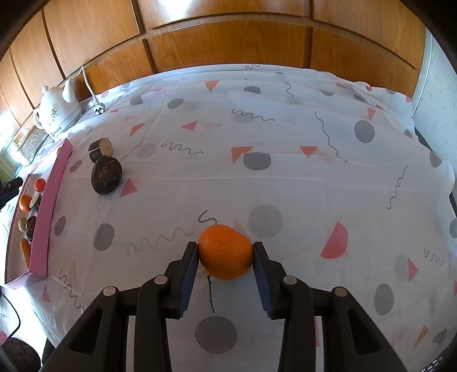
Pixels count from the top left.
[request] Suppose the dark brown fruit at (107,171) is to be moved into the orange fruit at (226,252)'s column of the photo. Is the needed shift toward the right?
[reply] Yes
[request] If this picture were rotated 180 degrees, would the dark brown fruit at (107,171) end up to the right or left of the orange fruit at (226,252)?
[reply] Right
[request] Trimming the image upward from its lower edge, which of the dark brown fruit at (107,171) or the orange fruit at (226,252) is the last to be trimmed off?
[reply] The dark brown fruit
